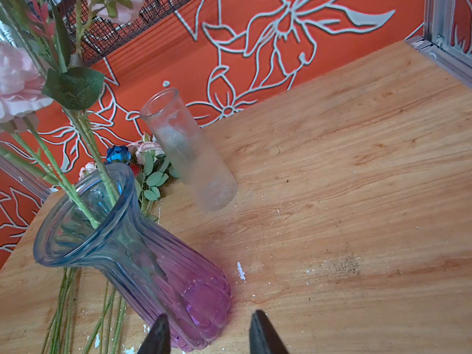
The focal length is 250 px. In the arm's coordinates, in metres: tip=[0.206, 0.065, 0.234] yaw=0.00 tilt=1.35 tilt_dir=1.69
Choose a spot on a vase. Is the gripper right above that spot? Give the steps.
Vase: pixel (164, 277)
Where the gripper would land: below the image
Gap right in the image ≈ -0.104 m
Gap up in the image ≈ 0.093 m
Image right, in the arm's axes = (cos(yaw), sin(yaw)) = (cos(0.00), sin(0.00)) = (1.000, 0.000)
Image up, in the arm's axes = (-sin(yaw), cos(yaw)) = (0.000, 1.000)
Move = gap right * image right + gap up * image up = -0.104 * (1.000, 0.000) + 0.093 * (0.000, 1.000) = (-0.104, 0.093) m
New position = tip + move = (0.206, 0.065) + (-0.104, 0.093) = (0.102, 0.158) m
Distance to move = sqrt((-0.104)^2 + 0.093^2) = 0.140 m
Lined up (within 0.02 m)? 0.140 >= 0.02, so no
